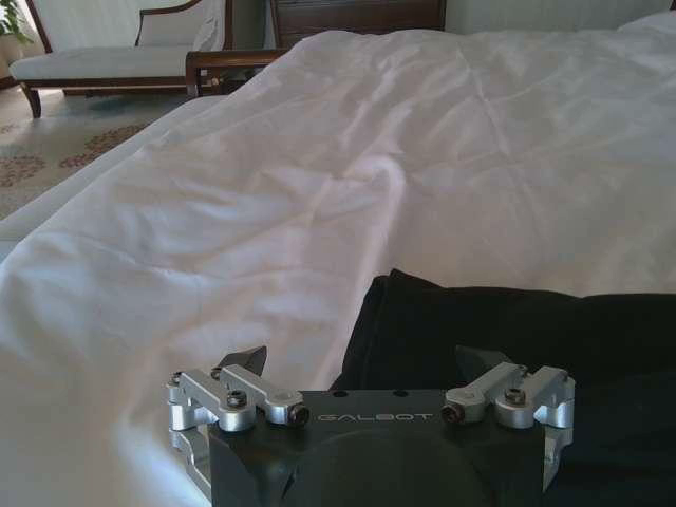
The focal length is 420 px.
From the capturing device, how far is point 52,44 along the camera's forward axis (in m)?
3.486

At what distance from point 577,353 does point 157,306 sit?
0.938 feet

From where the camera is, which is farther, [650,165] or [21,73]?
[21,73]

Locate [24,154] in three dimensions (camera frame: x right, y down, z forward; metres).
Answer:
(-1.851, -0.610, 2.423)

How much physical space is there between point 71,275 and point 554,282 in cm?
36.0

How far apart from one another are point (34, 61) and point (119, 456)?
3665 millimetres

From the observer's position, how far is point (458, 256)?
0.336 m

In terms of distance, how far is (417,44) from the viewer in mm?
1100

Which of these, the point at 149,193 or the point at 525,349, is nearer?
the point at 525,349

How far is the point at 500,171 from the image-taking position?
1.453 feet

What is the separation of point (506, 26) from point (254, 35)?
1.818 m

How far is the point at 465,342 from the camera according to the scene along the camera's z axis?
9.62 inches

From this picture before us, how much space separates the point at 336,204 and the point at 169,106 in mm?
3189

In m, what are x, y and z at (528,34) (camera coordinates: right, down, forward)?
(0.572, -0.682, 1.255)

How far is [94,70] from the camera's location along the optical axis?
2.822m

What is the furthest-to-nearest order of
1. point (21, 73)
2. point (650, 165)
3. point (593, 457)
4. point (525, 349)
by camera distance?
point (21, 73) → point (650, 165) → point (525, 349) → point (593, 457)

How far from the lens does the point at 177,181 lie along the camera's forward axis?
42.3 centimetres

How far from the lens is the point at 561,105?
646 millimetres

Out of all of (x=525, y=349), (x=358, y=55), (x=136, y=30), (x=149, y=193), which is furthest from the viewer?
(x=136, y=30)

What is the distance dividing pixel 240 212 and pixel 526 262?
26.3 cm

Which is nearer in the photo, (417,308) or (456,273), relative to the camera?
(417,308)

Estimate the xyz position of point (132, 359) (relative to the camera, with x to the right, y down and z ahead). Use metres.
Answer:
(-0.139, 0.068, 0.278)

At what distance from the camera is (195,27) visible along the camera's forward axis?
3073 mm
